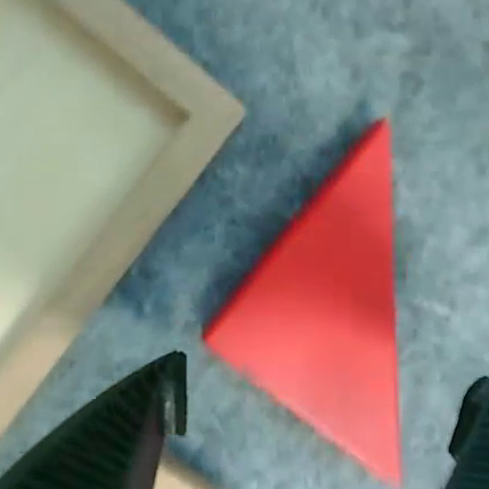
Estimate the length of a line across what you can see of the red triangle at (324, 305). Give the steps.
Real size ≈ 4.3 cm
Edges: (221, 308), (395, 303)
Size in the image = sqrt((395 - 221)^2 + (308 - 303)^2) = 174 px
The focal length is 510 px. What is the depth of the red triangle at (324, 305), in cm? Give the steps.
Distance from the camera = focal length * real size / size in the image = 510 * 4.3 / 174 = 12.6 cm
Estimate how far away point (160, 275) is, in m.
0.13
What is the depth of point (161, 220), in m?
0.12
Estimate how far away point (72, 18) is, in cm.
11.2
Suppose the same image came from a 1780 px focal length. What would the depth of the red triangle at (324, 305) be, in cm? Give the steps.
Distance from the camera = focal length * real size / size in the image = 1780 * 4.3 / 174 = 44.0 cm
